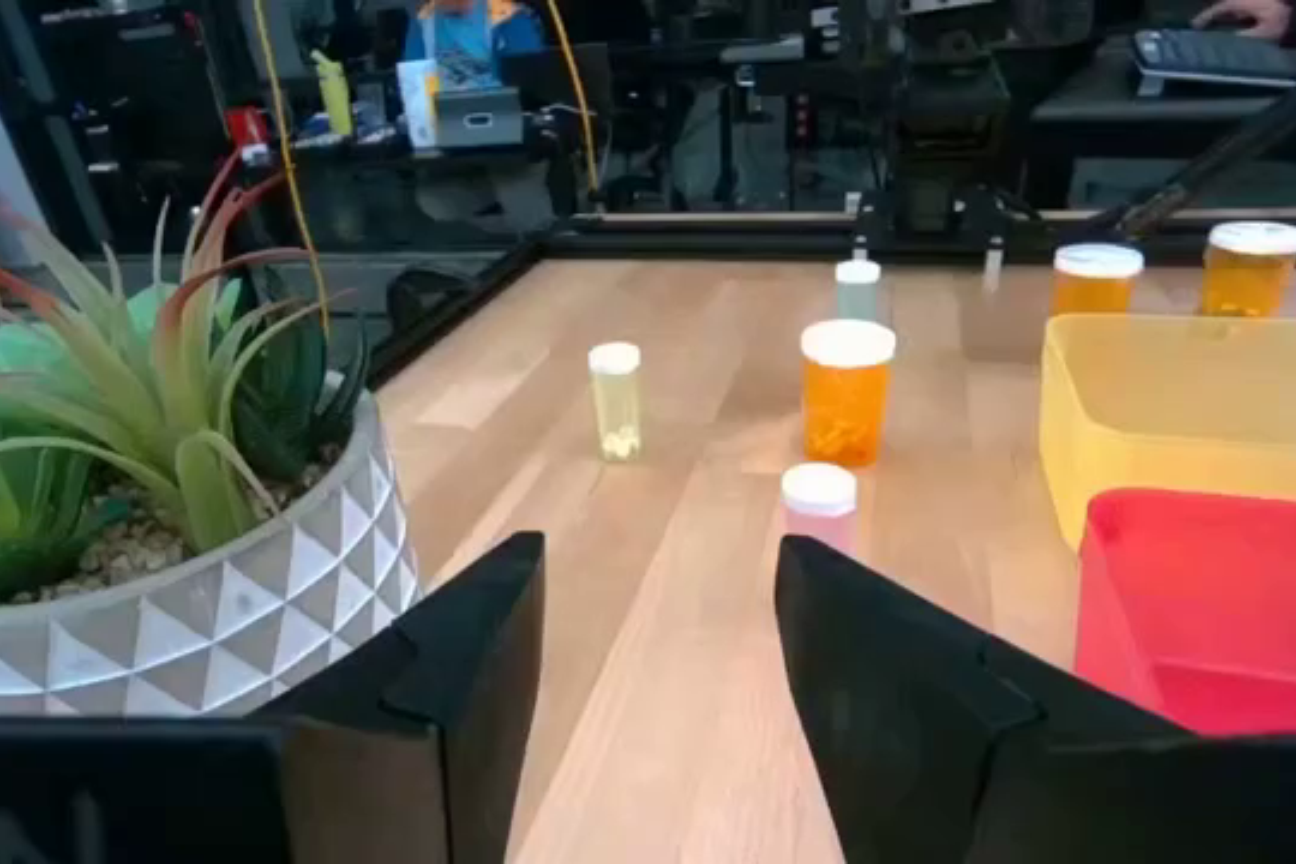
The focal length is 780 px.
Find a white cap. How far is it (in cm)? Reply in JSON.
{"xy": [819, 488], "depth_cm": 28.7}
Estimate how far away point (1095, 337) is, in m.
0.381
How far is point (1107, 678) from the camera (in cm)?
23.2
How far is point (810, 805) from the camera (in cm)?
24.5
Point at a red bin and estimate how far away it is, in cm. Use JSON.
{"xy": [1220, 574], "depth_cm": 25.6}
